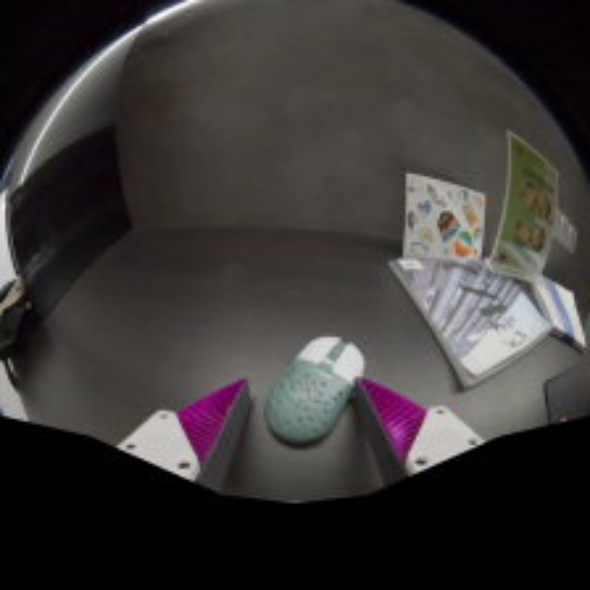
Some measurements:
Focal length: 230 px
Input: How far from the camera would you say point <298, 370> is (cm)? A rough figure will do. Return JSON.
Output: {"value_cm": 17}
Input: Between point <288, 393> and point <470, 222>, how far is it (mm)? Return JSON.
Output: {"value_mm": 453}
